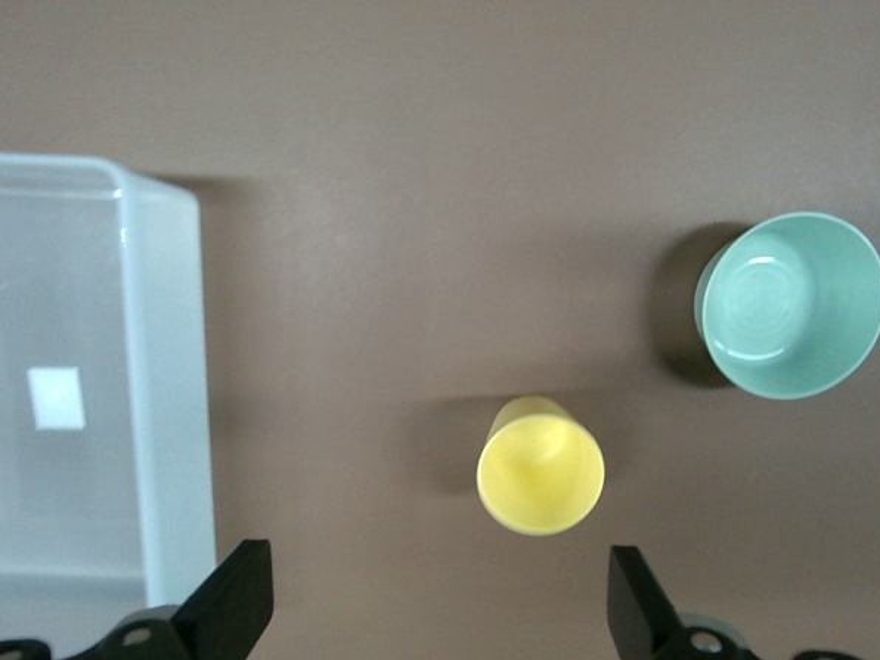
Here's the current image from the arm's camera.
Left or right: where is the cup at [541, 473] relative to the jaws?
Right
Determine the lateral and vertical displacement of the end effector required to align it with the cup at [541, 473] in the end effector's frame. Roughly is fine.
Right: 0.06 m, down: 0.04 m
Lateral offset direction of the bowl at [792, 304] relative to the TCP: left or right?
Right
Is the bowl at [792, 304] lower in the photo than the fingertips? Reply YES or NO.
NO
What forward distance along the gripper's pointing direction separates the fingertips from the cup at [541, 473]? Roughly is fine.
0.26 m
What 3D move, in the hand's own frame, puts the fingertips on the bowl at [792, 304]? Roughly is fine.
Right: 0.23 m, up: 0.08 m, forward: 0.25 m
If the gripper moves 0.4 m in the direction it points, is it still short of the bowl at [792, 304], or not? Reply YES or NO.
NO
